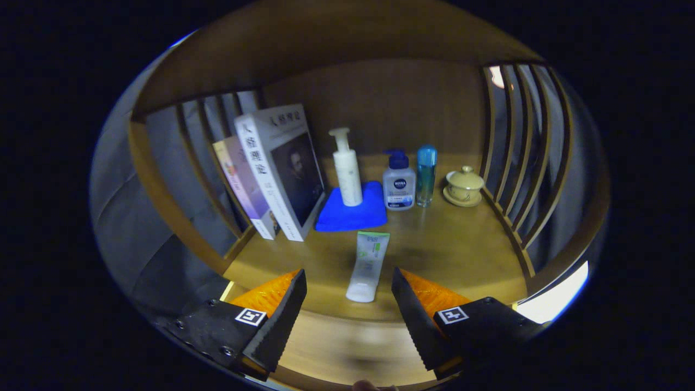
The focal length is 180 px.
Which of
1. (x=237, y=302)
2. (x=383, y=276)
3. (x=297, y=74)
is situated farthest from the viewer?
(x=297, y=74)

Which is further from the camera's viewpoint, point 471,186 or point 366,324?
point 471,186

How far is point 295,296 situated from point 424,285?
92mm

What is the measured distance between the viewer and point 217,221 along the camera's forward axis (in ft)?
2.290

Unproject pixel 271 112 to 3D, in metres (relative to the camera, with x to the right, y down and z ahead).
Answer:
(-0.120, -0.151, 0.233)

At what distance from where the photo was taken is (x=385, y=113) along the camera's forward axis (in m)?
0.340

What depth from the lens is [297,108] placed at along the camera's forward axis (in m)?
0.305

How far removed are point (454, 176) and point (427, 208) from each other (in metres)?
0.097

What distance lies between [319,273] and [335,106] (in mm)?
383

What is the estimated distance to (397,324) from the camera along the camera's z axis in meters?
0.163

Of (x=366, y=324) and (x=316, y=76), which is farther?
(x=316, y=76)

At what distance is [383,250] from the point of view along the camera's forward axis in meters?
0.275

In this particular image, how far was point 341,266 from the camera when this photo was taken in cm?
26.5

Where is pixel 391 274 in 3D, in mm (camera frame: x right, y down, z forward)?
(66, 135, 236)

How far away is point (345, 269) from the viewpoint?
0.260m

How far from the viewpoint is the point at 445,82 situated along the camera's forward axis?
25.5cm

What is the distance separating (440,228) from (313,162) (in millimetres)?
303

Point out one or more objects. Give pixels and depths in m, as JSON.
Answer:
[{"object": "small yellow lidded cup", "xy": [463, 185], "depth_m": 0.296}, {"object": "wooden back panel", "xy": [391, 102], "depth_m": 0.322}, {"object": "white tube", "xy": [368, 266], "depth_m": 0.251}, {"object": "white pump bottle", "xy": [347, 170], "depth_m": 0.333}, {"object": "wooden countertop", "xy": [456, 244], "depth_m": 0.252}, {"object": "folded blue cloth", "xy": [353, 214], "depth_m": 0.342}]
